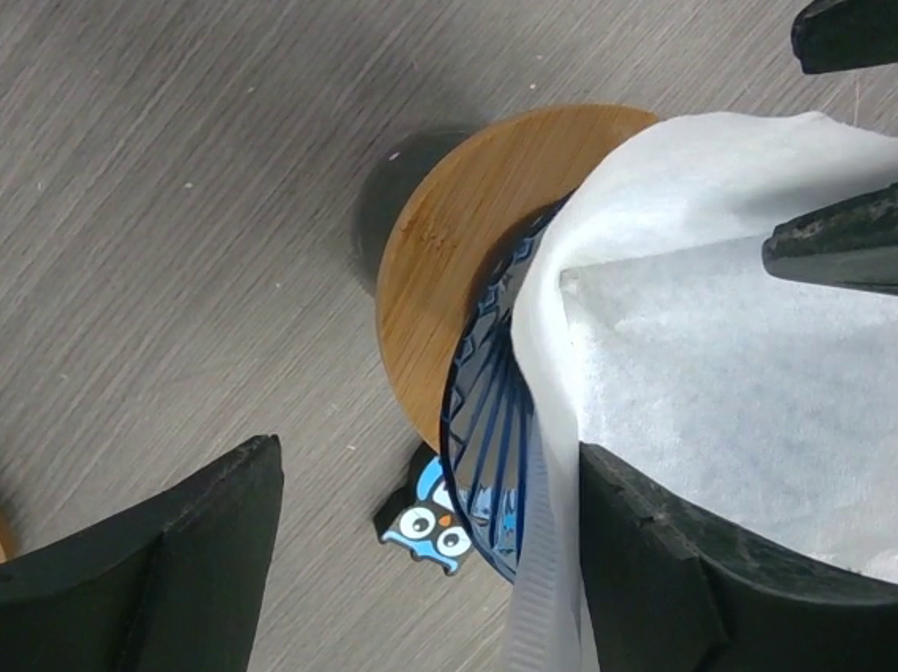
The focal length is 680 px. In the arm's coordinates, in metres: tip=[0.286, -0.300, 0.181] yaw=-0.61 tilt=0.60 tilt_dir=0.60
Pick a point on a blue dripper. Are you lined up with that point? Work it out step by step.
Blue dripper: at (488, 426)
Where the gripper would land, going straight down: (422, 448)
Gap right in the image ≈ 0.006 m
Gap up in the image ≈ 0.015 m
Image right, in the arm's axes = (cos(yaw), sin(yaw)) = (cos(-0.61), sin(-0.61)) = (0.820, -0.573)
Image up, in the arm's axes = (-sin(yaw), cos(yaw)) = (0.573, 0.820)
Move = gap right * image right + gap up * image up = 0.006 * (0.820, -0.573) + 0.015 * (0.573, 0.820) = (0.014, 0.009) m
New position = tip + move = (0.286, -0.300) + (0.014, 0.009) = (0.300, -0.291) m
Distance to move = sqrt(0.014^2 + 0.009^2) = 0.017 m
Lined up (within 0.02 m)? 0.017 < 0.02, so yes
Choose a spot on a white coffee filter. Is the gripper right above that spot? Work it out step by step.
White coffee filter: at (791, 410)
Where the gripper would land, going straight down: (422, 448)
Gap right in the image ≈ 0.078 m
Gap up in the image ≈ 0.009 m
Image right, in the arm's axes = (cos(yaw), sin(yaw)) = (cos(-0.61), sin(-0.61)) = (0.820, -0.573)
Image up, in the arm's axes = (-sin(yaw), cos(yaw)) = (0.573, 0.820)
Move = gap right * image right + gap up * image up = 0.078 * (0.820, -0.573) + 0.009 * (0.573, 0.820) = (0.069, -0.037) m
New position = tip + move = (0.286, -0.300) + (0.069, -0.037) = (0.355, -0.337) m
Distance to move = sqrt(0.069^2 + (-0.037)^2) = 0.078 m
Lined up (within 0.02 m)? 0.078 >= 0.02, so no
